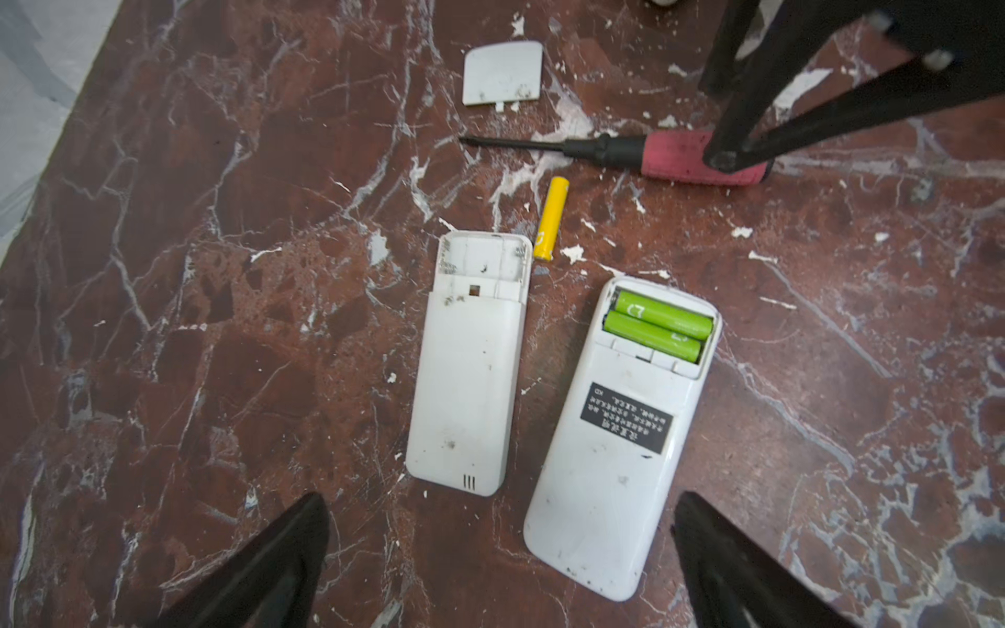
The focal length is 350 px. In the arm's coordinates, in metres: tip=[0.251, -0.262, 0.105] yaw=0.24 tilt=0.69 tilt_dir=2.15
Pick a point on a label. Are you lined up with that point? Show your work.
Label: pixel (612, 411)
Going straight down, the gripper lands at: (543, 455)
Error right in the image ~ 0.033 m
Error up in the image ~ 0.021 m
Image right, in the arm's axes = (cos(yaw), sin(yaw)) = (cos(0.24), sin(0.24)) = (0.971, 0.238)
Image up, in the arm's axes = (-sin(yaw), cos(yaw)) = (-0.238, 0.971)
Move = error right * image right + error up * image up = 0.033 * (0.971, 0.238) + 0.021 * (-0.238, 0.971) = (0.027, 0.028) m
Goal = tip + move = (0.251, -0.262) + (0.027, 0.028) = (0.278, -0.234) m
Distance to move = sqrt(0.027**2 + 0.028**2) = 0.039 m
Lined up (within 0.02 m)? 0.039 >= 0.02, so no
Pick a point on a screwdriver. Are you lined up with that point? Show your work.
Screwdriver: pixel (665, 153)
Going straight down, the gripper lands at: (543, 455)
Error right in the image ~ 0.064 m
Error up in the image ~ 0.135 m
Image right, in the arm's axes = (cos(yaw), sin(yaw)) = (cos(0.24), sin(0.24)) = (0.971, 0.238)
Image up, in the arm's axes = (-sin(yaw), cos(yaw)) = (-0.238, 0.971)
Move = error right * image right + error up * image up = 0.064 * (0.971, 0.238) + 0.135 * (-0.238, 0.971) = (0.030, 0.146) m
Goal = tip + move = (0.251, -0.262) + (0.030, 0.146) = (0.281, -0.116) m
Distance to move = sqrt(0.030**2 + 0.146**2) = 0.149 m
Lined up (within 0.02 m)? 0.149 >= 0.02, so no
